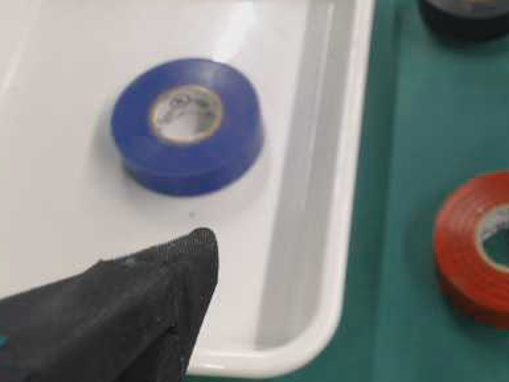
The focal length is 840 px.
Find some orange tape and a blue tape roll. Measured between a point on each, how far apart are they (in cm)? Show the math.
Orange tape: pixel (496, 201), depth ≈ 39.2 cm
Blue tape roll: pixel (188, 127), depth ≈ 43.4 cm
Difference in the image plane ≈ 15.7 cm
Depth difference = 43.4 − 39.2 = 4.2 cm
Distance = √(difference in the image plane² + depth difference²) = √(15.7² + 4.2²) = 16.3 cm
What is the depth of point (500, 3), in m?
0.461
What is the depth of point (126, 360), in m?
0.121
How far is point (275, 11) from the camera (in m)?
0.488
